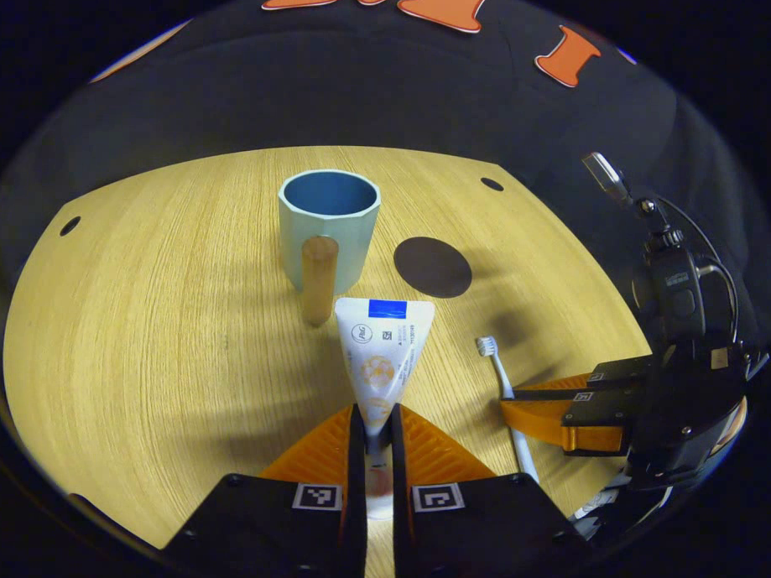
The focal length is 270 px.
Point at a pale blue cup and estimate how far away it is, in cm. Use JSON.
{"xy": [329, 220], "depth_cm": 17.3}
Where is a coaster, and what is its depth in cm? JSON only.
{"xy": [433, 267], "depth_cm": 31.4}
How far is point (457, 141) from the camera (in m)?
0.515
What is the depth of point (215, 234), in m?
0.281
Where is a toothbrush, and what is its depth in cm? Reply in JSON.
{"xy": [503, 383], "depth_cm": 23.5}
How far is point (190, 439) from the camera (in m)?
0.154
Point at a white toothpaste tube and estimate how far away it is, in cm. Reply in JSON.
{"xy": [379, 358], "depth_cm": 13.8}
